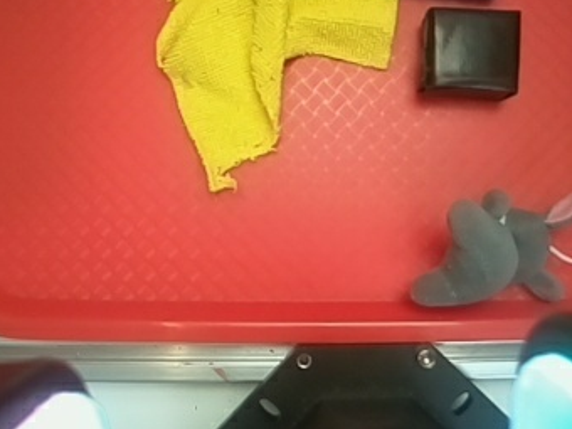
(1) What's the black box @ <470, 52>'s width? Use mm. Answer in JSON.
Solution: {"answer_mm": 48}
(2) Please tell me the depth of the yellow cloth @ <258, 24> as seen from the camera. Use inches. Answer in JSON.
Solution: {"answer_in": 10.7}
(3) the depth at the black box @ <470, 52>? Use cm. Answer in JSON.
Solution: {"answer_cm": 27.3}
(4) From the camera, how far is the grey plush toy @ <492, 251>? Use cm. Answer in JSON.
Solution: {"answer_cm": 24.2}
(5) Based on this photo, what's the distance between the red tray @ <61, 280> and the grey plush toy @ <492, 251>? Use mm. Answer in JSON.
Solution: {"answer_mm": 217}
